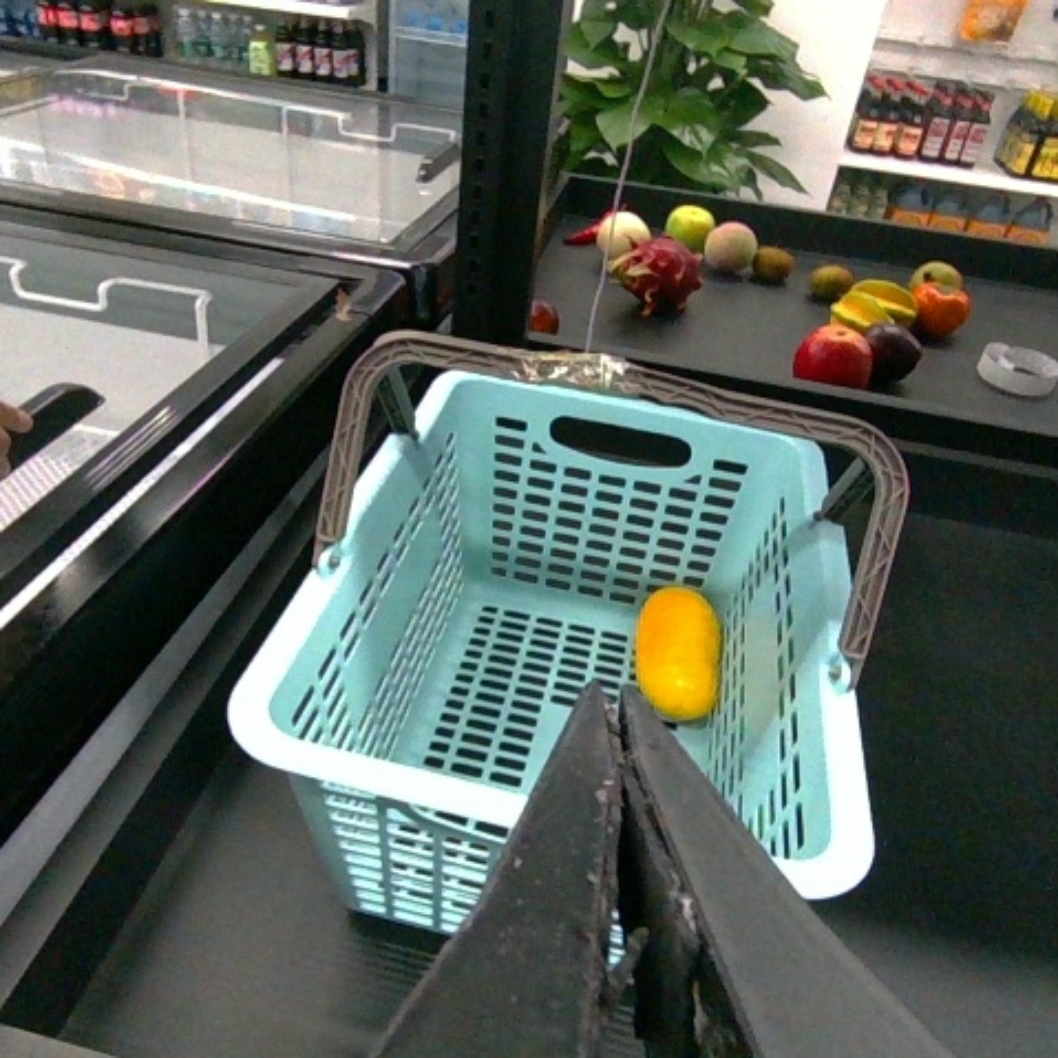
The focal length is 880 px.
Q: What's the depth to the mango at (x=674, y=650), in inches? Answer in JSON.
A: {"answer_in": 25.5}
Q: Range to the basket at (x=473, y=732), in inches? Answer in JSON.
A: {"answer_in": 25.0}
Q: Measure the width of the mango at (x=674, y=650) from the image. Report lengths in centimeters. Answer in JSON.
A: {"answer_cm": 6.3}
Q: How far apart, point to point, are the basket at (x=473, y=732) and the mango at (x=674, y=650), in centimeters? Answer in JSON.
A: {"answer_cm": 15.8}
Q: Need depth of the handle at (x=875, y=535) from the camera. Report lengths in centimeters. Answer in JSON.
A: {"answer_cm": 42.2}
